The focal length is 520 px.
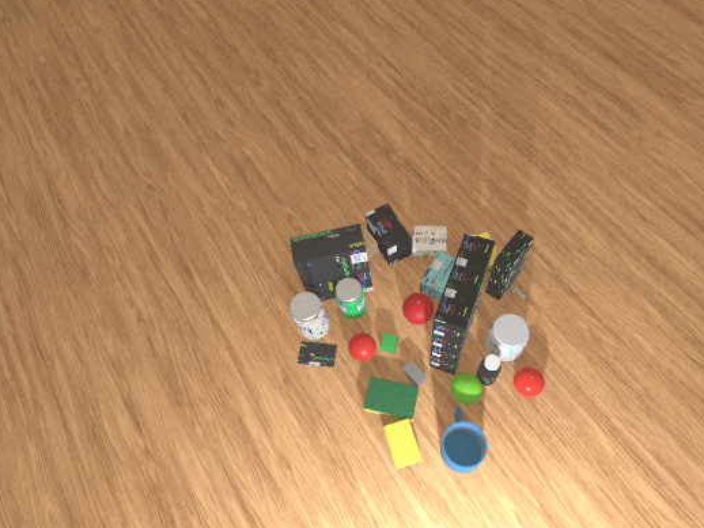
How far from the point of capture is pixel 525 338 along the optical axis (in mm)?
1058

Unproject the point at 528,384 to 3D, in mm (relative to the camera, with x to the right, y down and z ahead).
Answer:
(361, 249, 1055)

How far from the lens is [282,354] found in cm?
120.3

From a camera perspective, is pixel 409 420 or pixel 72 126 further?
pixel 72 126

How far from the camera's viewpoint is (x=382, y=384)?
1112 millimetres

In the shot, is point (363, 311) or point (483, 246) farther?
point (363, 311)

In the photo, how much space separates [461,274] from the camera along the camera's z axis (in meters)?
0.924

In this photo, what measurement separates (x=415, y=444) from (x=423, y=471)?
0.062 meters

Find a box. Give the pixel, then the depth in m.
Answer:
(330, 259), 1.083 m

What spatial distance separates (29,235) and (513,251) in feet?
4.213

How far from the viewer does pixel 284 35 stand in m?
1.711

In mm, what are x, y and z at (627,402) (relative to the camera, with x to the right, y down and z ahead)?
(575, 290, 1070)

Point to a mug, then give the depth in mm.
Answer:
(464,445), 1064 mm

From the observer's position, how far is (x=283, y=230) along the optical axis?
136.1cm

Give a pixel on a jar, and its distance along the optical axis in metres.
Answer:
(507, 337), 1.063 metres

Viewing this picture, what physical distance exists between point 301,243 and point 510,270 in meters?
0.441

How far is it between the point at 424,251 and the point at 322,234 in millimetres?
294

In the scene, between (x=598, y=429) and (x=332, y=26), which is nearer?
(x=598, y=429)

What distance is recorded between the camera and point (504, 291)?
1189mm

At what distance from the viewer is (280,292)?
1278 mm
